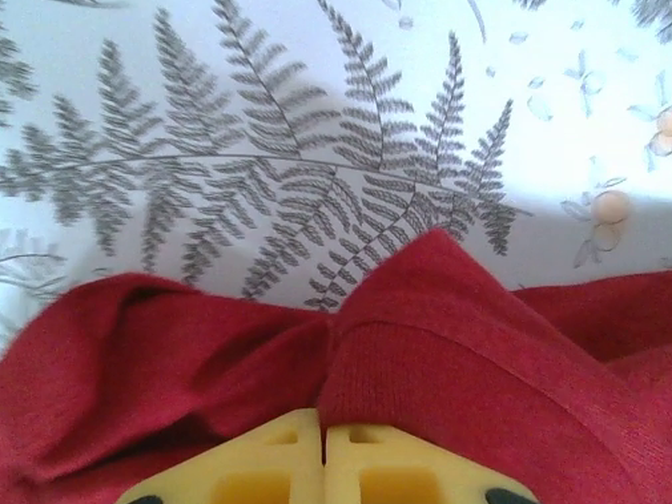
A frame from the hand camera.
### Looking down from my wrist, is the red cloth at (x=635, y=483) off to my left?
no

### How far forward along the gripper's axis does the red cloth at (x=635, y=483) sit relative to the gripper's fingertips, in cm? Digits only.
0.5

